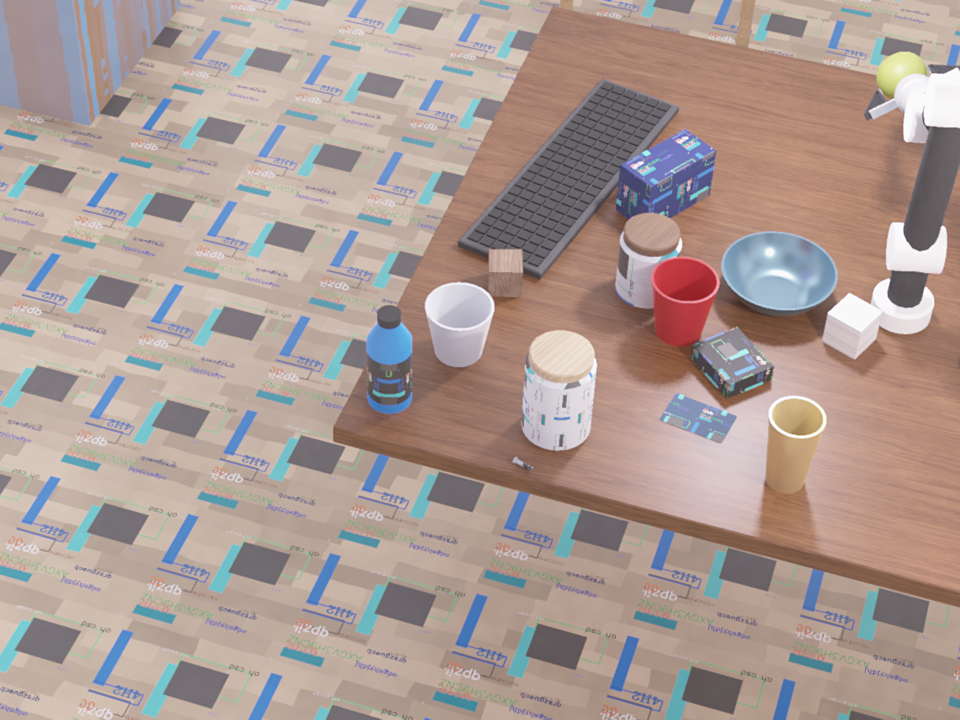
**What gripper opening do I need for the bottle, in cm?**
Around 5 centimeters

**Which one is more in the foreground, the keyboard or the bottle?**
The bottle

